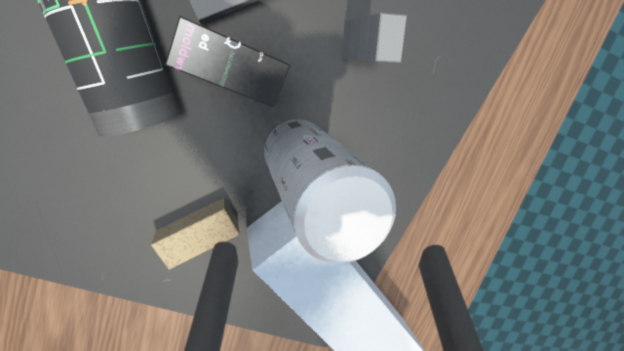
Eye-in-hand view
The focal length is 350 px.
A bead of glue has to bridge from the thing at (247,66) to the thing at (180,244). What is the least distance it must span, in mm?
90 millimeters
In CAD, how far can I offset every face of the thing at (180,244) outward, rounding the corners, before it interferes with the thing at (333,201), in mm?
44 millimeters
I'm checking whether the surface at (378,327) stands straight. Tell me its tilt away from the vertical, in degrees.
90°
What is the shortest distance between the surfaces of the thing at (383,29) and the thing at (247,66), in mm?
56 millimeters
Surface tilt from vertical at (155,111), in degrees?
52°
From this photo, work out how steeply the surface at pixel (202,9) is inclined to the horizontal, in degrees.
0°
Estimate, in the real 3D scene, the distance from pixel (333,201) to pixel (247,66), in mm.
86 millimeters
